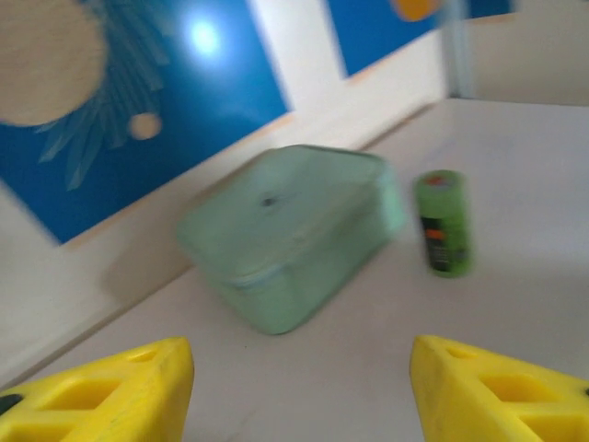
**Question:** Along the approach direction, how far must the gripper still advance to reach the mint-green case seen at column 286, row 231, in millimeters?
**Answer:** 292

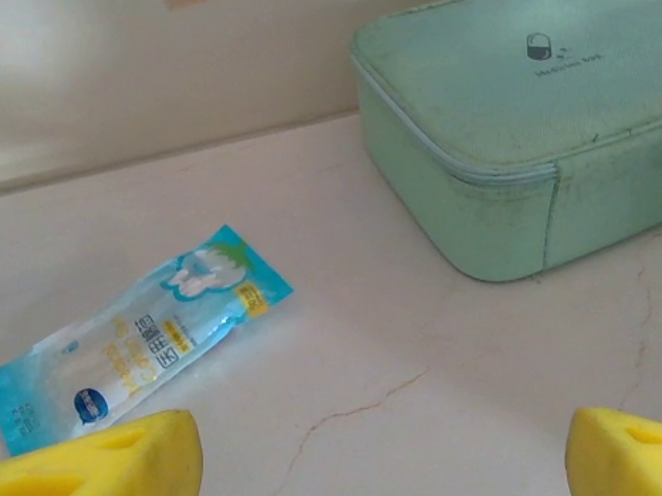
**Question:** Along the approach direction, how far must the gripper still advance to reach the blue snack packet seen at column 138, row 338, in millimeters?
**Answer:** 200

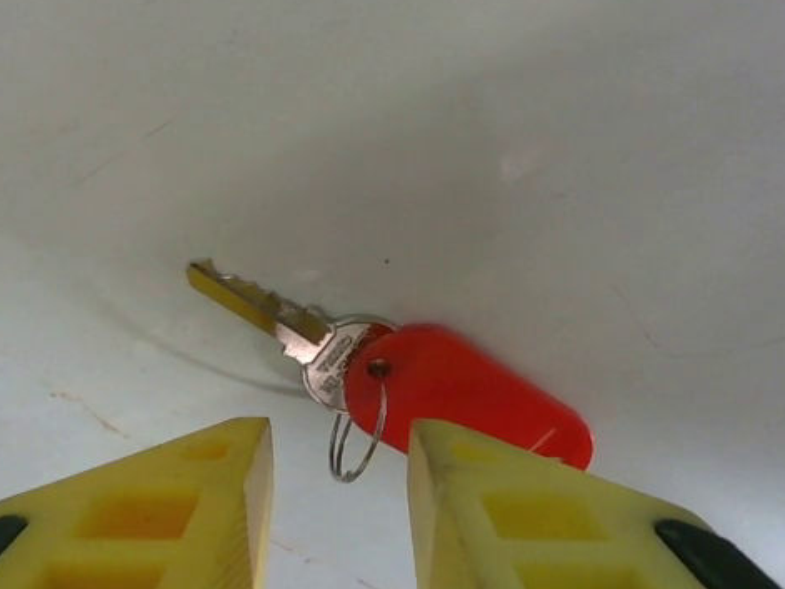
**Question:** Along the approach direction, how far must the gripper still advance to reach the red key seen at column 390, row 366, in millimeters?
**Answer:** 13

